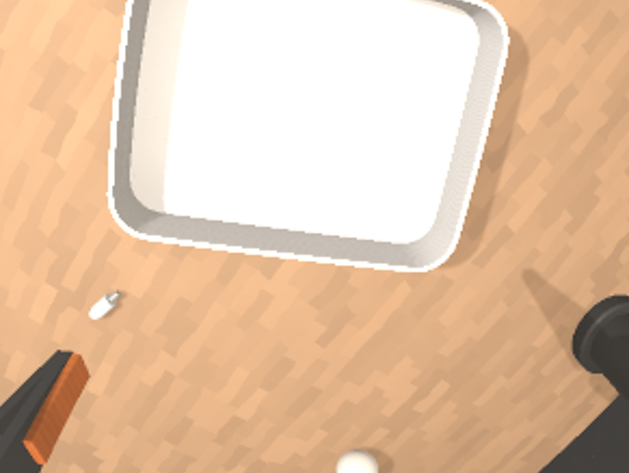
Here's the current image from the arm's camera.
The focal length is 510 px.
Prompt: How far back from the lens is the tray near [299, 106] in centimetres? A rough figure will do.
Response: 35

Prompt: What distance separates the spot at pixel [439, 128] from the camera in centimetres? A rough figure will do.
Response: 37

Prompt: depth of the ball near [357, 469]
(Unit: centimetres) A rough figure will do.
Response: 46

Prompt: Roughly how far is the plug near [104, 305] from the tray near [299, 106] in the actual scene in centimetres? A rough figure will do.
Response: 22

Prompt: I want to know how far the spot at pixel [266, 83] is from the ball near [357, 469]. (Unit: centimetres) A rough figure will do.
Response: 36

